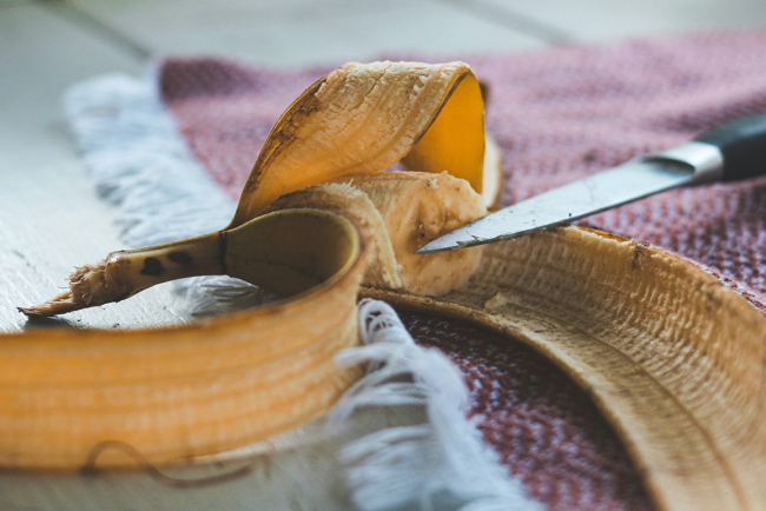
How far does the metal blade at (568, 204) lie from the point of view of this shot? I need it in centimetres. About 36.5 centimetres.
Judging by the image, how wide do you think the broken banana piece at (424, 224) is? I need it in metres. Something like 0.035 metres.
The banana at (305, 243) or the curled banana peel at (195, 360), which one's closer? The curled banana peel is closest.
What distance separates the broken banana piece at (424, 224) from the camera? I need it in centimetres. 33.9 centimetres, roughly.
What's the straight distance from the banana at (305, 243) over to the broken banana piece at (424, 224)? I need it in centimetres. Just about 3.5 centimetres.
